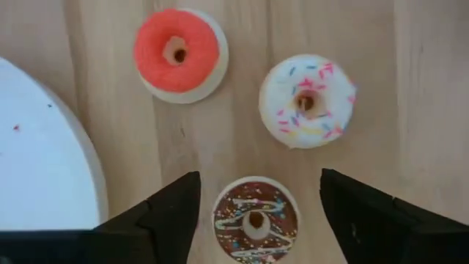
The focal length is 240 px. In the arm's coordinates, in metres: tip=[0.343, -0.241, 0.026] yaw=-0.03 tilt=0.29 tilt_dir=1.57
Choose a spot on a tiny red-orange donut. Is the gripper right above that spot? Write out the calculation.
Tiny red-orange donut: pixel (171, 23)
Going straight down, the gripper lands at: (254, 164)
Offset right in the image ~ -0.042 m
Offset up in the image ~ 0.074 m
Image right, in the arm's axes = (cos(yaw), sin(yaw)) = (cos(-0.03), sin(-0.03)) = (1.000, -0.030)
Image up, in the arm's axes = (-sin(yaw), cos(yaw)) = (0.030, 1.000)
Move = offset right * image right + offset up * image up = -0.042 * (1.000, -0.030) + 0.074 * (0.030, 1.000) = (-0.040, 0.075) m
Goal = tip + move = (0.343, -0.241) + (-0.040, 0.075) = (0.303, -0.166) m
Length of the move = sqrt((-0.040)**2 + 0.075**2) = 0.085 m
Lined up (within 0.02 m)? 0.085 >= 0.02, so no
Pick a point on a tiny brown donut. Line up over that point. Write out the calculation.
Tiny brown donut: pixel (256, 215)
Going straight down, the gripper lands at: (254, 164)
Offset right in the image ~ 0.001 m
Offset up in the image ~ -0.024 m
Image right, in the arm's axes = (cos(yaw), sin(yaw)) = (cos(-0.03), sin(-0.03)) = (1.000, -0.030)
Image up, in the arm's axes = (-sin(yaw), cos(yaw)) = (0.030, 1.000)
Move = offset right * image right + offset up * image up = 0.001 * (1.000, -0.030) + (-0.024) * (0.030, 1.000) = (0.000, -0.024) m
Goal = tip + move = (0.343, -0.241) + (0.000, -0.024) = (0.343, -0.265) m
Length of the move = sqrt(0.000**2 + (-0.024)**2) = 0.024 m
Already lined up (within 0.02 m)? 0.024 >= 0.02, so no
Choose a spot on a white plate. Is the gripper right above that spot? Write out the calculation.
White plate: pixel (53, 186)
Going straight down, the gripper lands at: (254, 164)
Offset right in the image ~ -0.121 m
Offset up in the image ~ -0.014 m
Image right, in the arm's axes = (cos(yaw), sin(yaw)) = (cos(-0.03), sin(-0.03)) = (1.000, -0.030)
Image up, in the arm's axes = (-sin(yaw), cos(yaw)) = (0.030, 1.000)
Move = offset right * image right + offset up * image up = -0.121 * (1.000, -0.030) + (-0.014) * (0.030, 1.000) = (-0.121, -0.010) m
Goal = tip + move = (0.343, -0.241) + (-0.121, -0.010) = (0.222, -0.251) m
Length of the move = sqrt((-0.121)**2 + (-0.010)**2) = 0.121 m
Lined up (within 0.02 m)? 0.121 >= 0.02, so no
